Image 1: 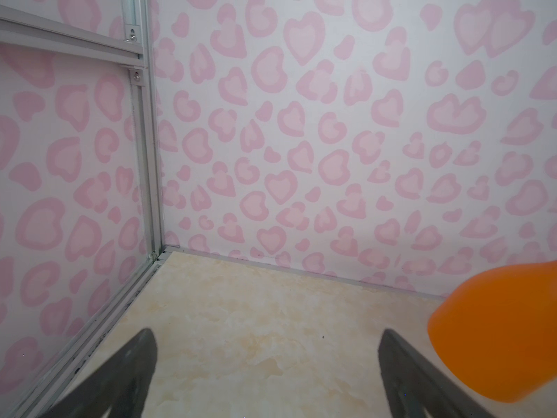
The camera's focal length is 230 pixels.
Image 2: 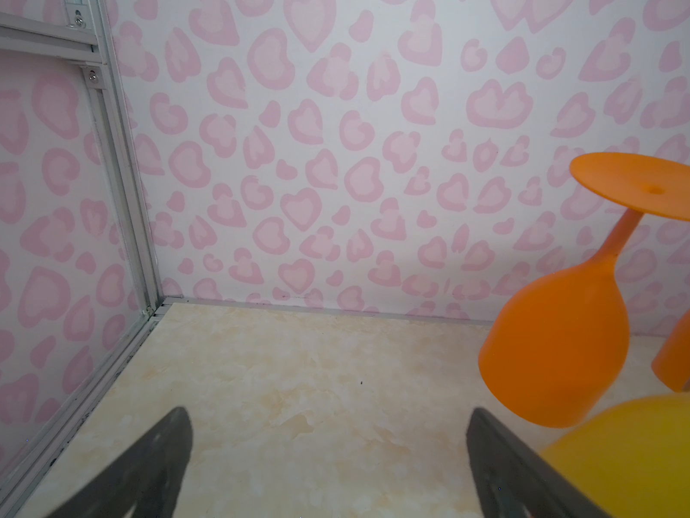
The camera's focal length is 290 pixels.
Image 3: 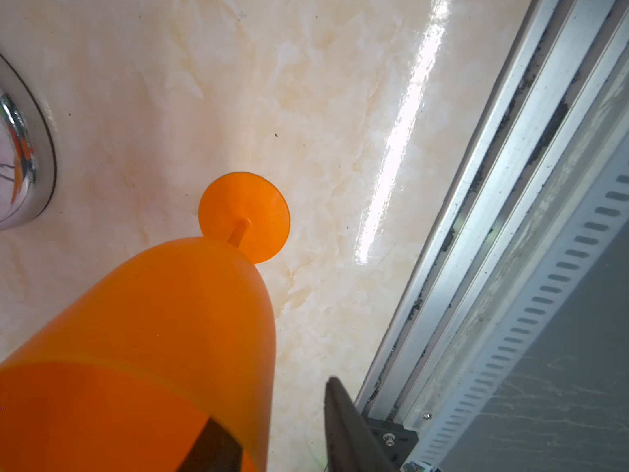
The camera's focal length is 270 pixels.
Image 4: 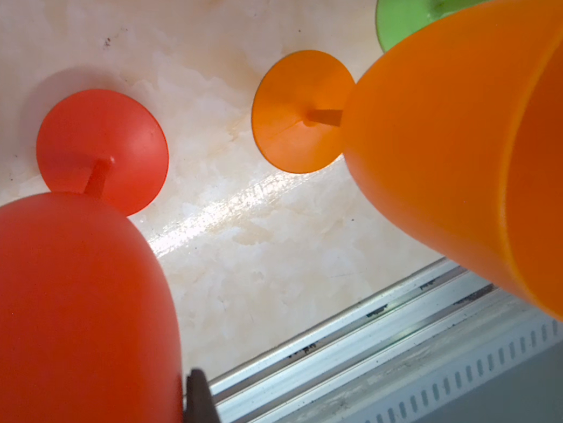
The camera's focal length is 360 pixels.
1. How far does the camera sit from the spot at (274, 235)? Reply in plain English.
In this image, the depth of the spot at (274, 235) is roughly 268 millimeters.
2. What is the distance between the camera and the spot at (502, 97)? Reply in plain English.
The spot at (502, 97) has a depth from the camera of 90 millimeters.
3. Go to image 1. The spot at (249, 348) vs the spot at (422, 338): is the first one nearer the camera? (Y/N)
Y
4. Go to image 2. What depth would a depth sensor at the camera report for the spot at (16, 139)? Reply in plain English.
Relative to the camera, the spot at (16, 139) sits at a depth of 306 millimeters.
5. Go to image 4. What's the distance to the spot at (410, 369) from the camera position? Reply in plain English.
The depth of the spot at (410, 369) is 355 millimeters.
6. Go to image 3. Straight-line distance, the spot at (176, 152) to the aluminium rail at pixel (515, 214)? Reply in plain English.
The distance separating the spot at (176, 152) and the aluminium rail at pixel (515, 214) is roughly 260 millimeters.
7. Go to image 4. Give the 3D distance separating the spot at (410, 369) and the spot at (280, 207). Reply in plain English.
The spot at (410, 369) and the spot at (280, 207) are 186 millimeters apart.
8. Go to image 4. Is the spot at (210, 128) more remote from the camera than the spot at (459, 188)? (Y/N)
Y
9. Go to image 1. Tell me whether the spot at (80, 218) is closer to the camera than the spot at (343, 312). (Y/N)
Y
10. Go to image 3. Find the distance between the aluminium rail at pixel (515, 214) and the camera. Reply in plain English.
Seen from the camera, the aluminium rail at pixel (515, 214) lies at a depth of 226 millimeters.
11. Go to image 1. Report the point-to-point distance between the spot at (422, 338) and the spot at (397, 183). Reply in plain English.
The distance separating the spot at (422, 338) and the spot at (397, 183) is roughly 285 millimeters.
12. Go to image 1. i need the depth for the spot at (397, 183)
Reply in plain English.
Measured from the camera, the spot at (397, 183) is 511 millimeters away.
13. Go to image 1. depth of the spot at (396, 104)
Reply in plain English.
In camera coordinates, the spot at (396, 104) has a depth of 457 millimeters.
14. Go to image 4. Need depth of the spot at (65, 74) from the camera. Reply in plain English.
The z-distance from the camera to the spot at (65, 74) is 179 millimeters.
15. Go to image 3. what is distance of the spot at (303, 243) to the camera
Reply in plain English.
From the lens, the spot at (303, 243) is about 229 millimeters away.
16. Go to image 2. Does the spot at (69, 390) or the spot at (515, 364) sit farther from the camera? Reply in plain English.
Given the spot at (69, 390) and the spot at (515, 364), the farther one from the lens is the spot at (69, 390).
